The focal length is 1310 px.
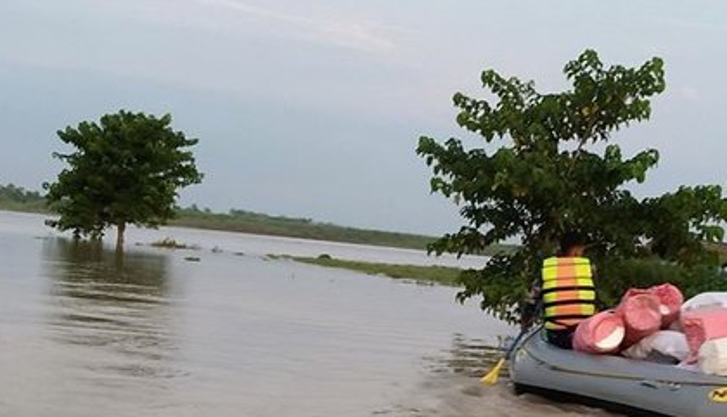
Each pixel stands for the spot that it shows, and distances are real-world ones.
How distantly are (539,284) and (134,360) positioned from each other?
4.19 meters

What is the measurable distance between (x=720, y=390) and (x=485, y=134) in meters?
7.89

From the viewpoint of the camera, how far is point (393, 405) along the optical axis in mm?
10380

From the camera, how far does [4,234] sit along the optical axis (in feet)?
141

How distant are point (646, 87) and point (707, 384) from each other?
7.67m

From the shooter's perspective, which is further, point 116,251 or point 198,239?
point 198,239

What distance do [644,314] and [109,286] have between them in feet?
42.5

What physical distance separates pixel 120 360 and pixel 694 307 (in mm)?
5069

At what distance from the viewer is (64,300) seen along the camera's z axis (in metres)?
18.2

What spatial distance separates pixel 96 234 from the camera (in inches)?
1492

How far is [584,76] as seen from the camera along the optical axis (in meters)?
16.8

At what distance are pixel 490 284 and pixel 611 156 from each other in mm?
2258

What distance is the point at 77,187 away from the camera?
120 ft

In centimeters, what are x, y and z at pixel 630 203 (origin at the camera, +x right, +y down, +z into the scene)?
(343, -7, 1669)

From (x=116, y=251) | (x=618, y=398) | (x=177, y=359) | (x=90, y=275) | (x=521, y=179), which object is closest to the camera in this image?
(x=618, y=398)

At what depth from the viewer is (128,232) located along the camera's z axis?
2559 inches

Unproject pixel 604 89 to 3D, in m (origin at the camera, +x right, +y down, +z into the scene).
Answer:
(3.07, -1.52, 16.52)

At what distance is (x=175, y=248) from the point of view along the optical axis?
146 ft

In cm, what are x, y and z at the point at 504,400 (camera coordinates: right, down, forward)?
(124, 169, 1153)

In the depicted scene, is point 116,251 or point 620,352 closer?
point 620,352

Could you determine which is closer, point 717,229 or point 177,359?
point 177,359

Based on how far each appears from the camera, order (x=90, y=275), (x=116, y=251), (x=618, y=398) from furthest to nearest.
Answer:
1. (x=116, y=251)
2. (x=90, y=275)
3. (x=618, y=398)

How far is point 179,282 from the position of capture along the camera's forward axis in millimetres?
25440
